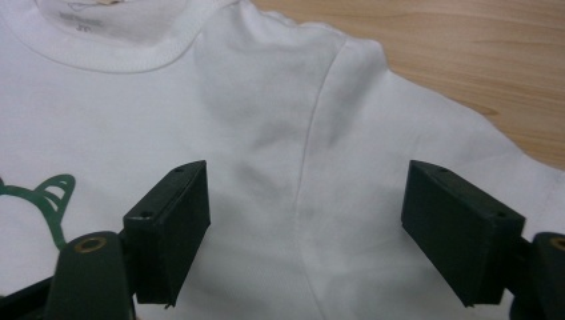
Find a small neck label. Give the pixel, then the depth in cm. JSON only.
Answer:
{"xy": [80, 15], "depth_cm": 14.9}

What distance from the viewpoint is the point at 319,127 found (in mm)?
112

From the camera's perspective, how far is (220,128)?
0.127 metres

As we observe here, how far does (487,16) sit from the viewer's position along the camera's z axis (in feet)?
0.536

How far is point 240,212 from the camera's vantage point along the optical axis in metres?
0.099

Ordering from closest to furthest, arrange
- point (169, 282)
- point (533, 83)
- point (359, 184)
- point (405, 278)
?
point (169, 282), point (405, 278), point (359, 184), point (533, 83)

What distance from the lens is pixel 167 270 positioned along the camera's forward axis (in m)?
0.062

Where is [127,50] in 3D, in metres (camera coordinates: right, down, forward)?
(-0.078, -0.056, 0.146)

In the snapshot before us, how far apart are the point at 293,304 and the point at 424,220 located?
5.0 cm

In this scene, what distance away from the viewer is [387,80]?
0.457 ft

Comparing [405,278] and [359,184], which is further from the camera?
[359,184]

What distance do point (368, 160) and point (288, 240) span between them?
43 mm

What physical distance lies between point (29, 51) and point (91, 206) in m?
0.097

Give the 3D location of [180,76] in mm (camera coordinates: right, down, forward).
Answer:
(-49, -40, 139)

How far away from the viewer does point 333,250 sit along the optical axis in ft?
0.343

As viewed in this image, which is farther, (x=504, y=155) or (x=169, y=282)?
(x=504, y=155)

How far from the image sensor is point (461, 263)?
2.68 inches

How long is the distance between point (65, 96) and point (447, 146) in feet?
0.568
